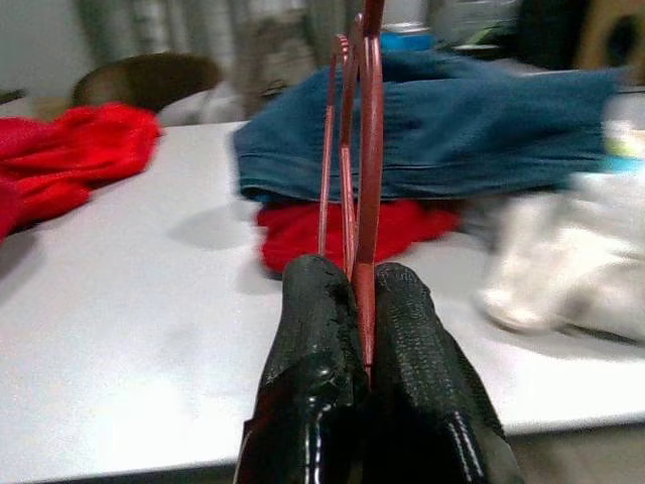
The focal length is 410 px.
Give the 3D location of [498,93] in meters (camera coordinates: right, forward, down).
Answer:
(0.132, 0.306, -0.110)

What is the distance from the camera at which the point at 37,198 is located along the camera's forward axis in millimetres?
428

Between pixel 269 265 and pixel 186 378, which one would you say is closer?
pixel 186 378

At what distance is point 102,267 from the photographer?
0.35 m

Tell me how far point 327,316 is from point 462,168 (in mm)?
281

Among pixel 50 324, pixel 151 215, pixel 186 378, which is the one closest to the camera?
pixel 186 378

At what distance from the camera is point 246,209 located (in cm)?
43.5

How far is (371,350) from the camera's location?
7.0cm

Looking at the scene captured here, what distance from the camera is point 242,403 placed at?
0.21m

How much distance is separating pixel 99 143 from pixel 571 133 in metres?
0.59

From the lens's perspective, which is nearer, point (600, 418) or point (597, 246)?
point (600, 418)

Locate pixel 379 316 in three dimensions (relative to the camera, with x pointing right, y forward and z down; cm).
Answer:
(1.0, 7.3, 1.4)

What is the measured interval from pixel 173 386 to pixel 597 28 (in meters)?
1.14

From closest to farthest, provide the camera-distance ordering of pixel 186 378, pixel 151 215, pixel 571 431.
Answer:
1. pixel 571 431
2. pixel 186 378
3. pixel 151 215

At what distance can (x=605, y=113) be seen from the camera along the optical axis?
10.89 inches

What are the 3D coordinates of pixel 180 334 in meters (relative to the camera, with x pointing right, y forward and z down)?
(-0.091, 0.264, 0.061)

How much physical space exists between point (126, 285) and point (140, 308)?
0.123 feet

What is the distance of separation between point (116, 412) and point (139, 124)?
0.56m

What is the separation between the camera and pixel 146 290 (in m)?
0.31

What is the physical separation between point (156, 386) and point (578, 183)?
0.29m

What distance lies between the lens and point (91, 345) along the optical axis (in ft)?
0.85

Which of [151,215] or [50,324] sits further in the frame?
[151,215]

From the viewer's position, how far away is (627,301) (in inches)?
8.88
